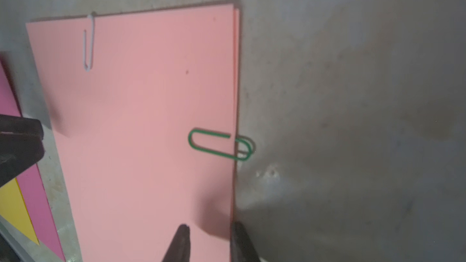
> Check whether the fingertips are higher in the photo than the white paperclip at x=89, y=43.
no
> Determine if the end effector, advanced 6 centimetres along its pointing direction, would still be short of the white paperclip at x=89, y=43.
no
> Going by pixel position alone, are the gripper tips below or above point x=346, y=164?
below
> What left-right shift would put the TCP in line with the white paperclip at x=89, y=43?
0.061 metres to the left
